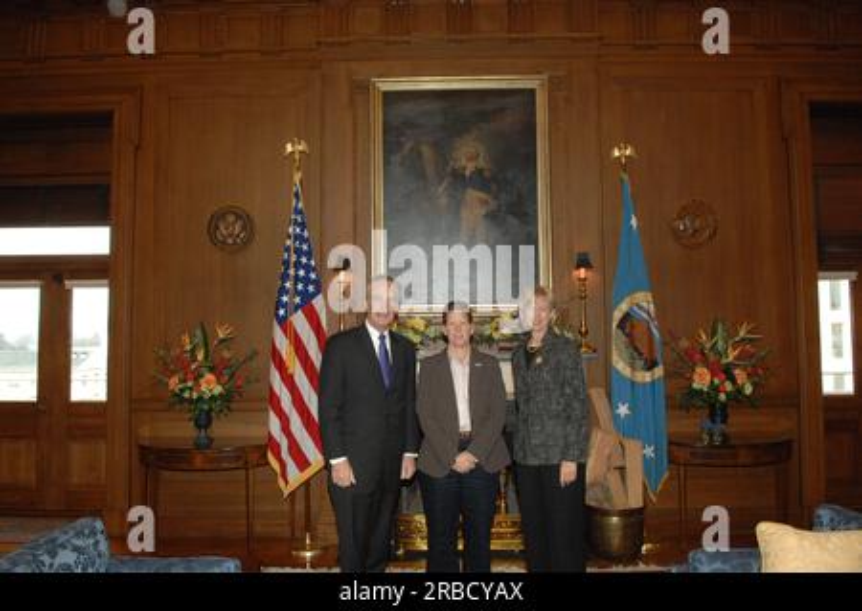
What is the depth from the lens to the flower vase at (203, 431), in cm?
496.9
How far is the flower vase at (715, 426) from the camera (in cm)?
493.4
